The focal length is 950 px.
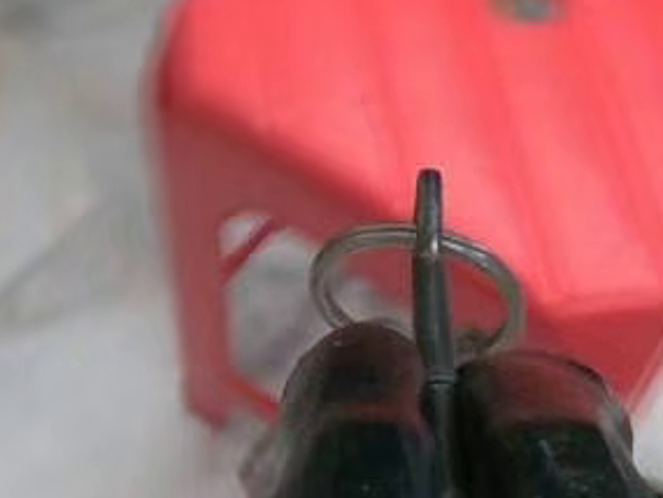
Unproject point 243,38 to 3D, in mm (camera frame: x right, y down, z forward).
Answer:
(-38, -91, 421)

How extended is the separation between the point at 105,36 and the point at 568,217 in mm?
714

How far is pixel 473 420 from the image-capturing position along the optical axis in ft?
0.26

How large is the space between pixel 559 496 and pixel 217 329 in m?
0.57

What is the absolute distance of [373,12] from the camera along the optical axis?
0.42 metres

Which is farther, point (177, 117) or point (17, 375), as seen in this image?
point (17, 375)

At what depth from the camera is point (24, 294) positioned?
2.824ft

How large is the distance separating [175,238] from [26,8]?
1.858ft

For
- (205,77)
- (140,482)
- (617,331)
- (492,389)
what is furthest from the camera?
(140,482)

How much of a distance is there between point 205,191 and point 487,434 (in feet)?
1.30

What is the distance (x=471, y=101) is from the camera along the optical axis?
1.305ft

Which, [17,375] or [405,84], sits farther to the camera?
[17,375]

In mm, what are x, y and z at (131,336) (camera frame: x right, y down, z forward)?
(-176, 78, 840)

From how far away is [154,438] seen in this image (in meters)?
0.80

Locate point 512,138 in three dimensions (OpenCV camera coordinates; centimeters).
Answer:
(7.4, -4.5, 38.8)

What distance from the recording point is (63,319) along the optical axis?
2.784 feet

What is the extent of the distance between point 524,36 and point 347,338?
344 millimetres

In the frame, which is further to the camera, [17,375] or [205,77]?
[17,375]

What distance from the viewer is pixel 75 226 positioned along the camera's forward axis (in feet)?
2.91

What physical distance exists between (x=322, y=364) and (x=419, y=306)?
0.02 m

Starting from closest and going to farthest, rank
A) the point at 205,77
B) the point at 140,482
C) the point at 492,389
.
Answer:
the point at 492,389
the point at 205,77
the point at 140,482

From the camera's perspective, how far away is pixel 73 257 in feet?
2.87

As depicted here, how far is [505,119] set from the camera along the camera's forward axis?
39.2 cm
